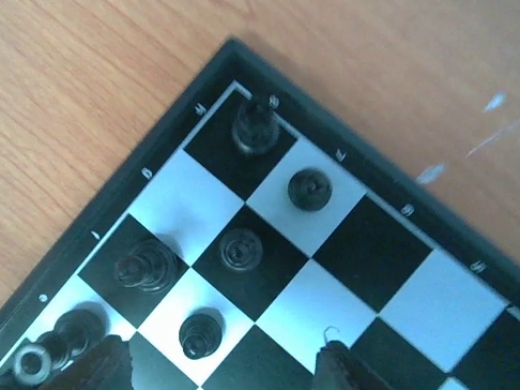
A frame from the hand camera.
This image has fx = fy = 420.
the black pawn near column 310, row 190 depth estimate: 145 millimeters
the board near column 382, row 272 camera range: 152 millimeters
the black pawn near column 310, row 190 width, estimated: 15 millimeters
